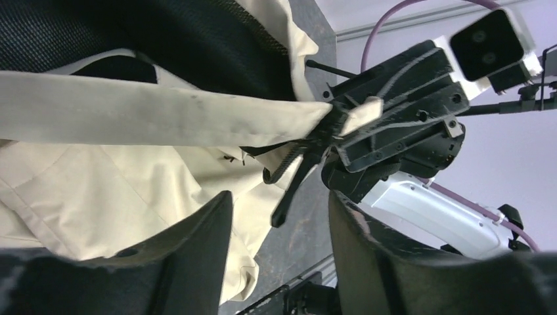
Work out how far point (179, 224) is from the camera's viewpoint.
9.5 cm.

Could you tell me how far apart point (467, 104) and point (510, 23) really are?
5.9 cm.

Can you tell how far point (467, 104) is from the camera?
20.1 cm.

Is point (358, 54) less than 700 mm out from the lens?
Nope.

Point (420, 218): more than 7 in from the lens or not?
Yep.

